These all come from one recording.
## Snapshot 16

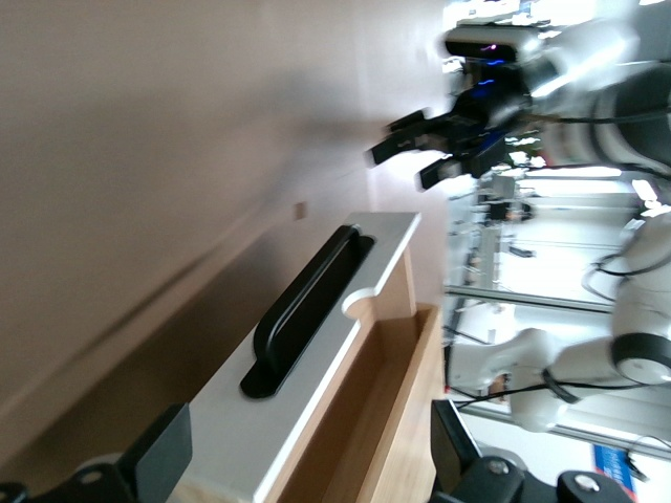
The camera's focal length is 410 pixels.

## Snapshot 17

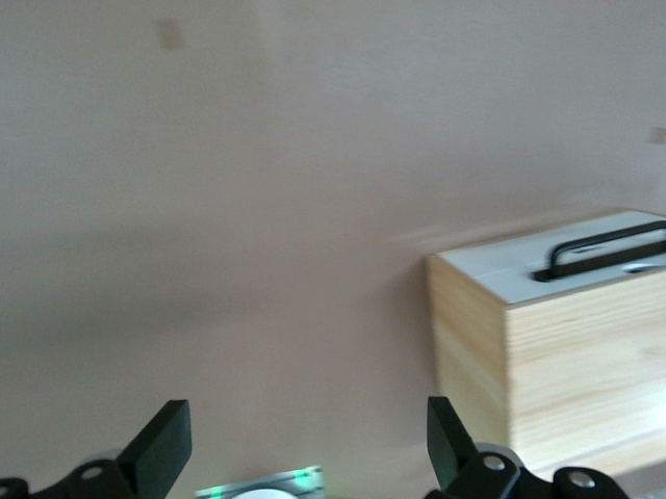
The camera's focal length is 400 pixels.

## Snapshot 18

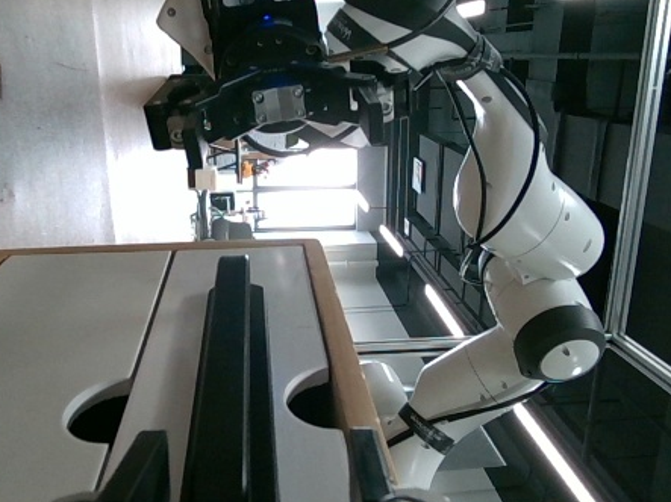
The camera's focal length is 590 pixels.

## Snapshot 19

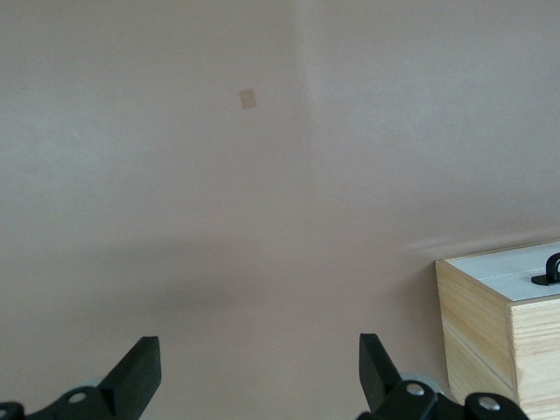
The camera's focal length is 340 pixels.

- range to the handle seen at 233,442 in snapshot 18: 17.2 centimeters.
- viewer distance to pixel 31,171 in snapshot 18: 42.0 centimeters.
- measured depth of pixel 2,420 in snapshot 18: 21.1 centimeters.
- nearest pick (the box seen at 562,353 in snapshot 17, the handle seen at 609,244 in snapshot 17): The box.
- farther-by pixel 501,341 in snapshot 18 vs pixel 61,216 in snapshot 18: 22.9 centimeters.
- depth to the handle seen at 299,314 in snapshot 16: 30.2 centimeters.
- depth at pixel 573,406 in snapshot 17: 43.8 centimeters.
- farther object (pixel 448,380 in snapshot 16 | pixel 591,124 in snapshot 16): Pixel 448,380 in snapshot 16.
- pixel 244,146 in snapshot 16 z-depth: 46.0 centimeters.
